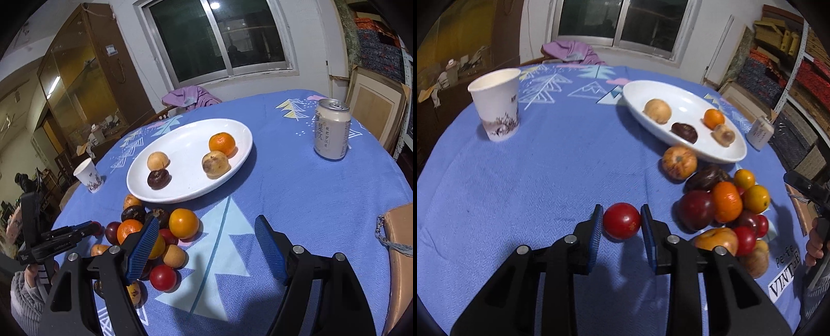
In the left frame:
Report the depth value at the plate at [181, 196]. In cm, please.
20.3 cm
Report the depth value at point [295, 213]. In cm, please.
17.1 cm
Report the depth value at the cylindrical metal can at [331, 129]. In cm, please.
17.4 cm
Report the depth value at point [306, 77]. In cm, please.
92.7 cm
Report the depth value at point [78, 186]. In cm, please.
43.9 cm
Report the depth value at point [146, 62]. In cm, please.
110.6 cm
